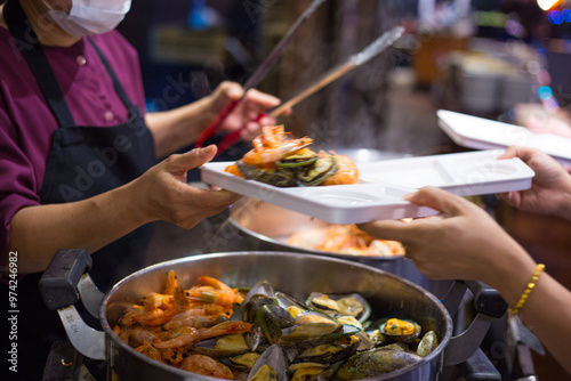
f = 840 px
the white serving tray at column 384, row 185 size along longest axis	370 millimeters
